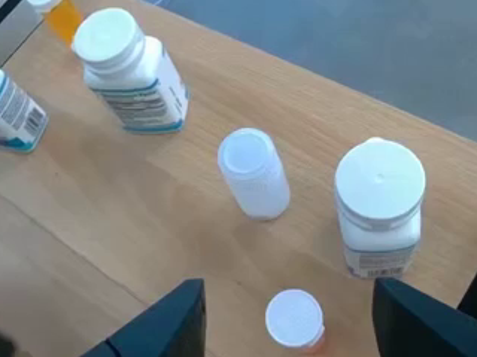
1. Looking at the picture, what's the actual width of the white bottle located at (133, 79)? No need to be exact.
49mm
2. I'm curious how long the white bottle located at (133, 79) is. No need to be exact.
89mm
